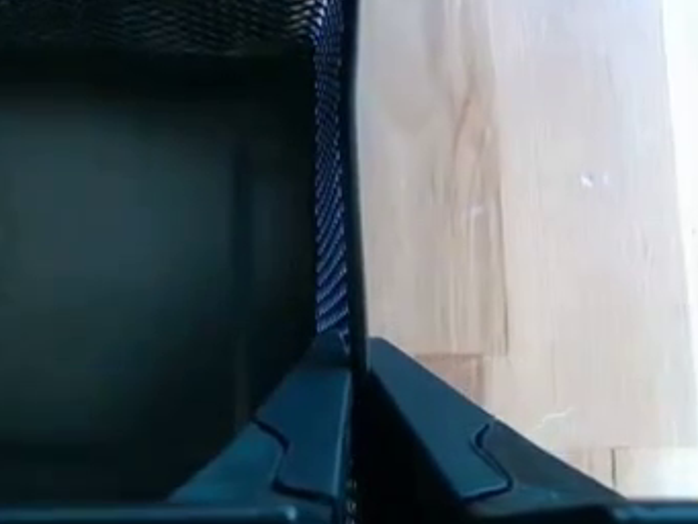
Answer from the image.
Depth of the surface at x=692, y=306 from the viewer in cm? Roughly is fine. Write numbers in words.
Sixteen centimetres.
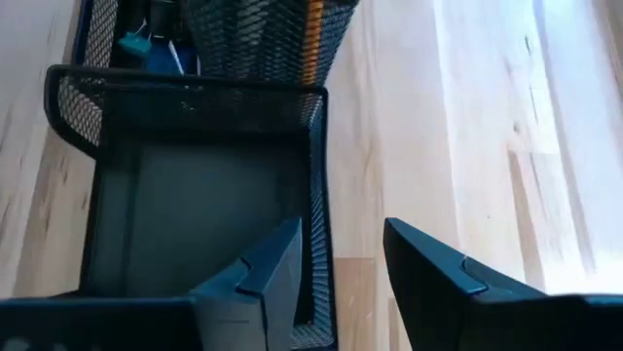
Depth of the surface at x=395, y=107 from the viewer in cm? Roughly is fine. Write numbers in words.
Twenty centimetres.
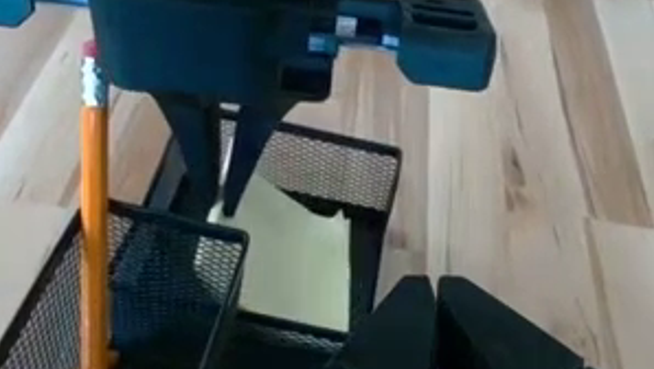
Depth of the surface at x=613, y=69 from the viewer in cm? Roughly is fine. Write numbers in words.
Fifty centimetres.
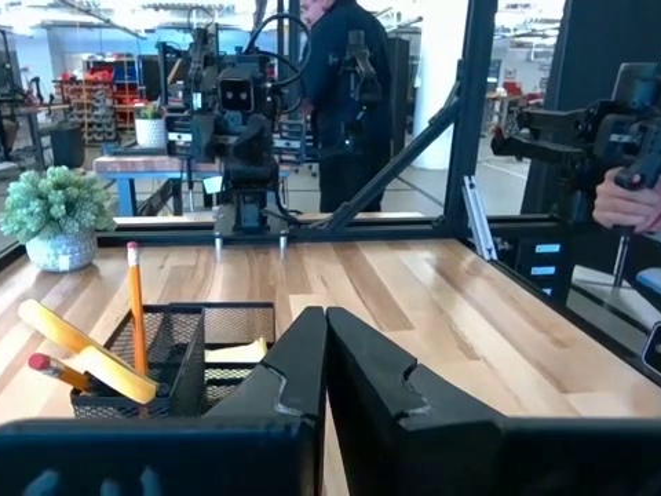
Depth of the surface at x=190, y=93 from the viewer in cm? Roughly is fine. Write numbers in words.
Fifty-seven centimetres.
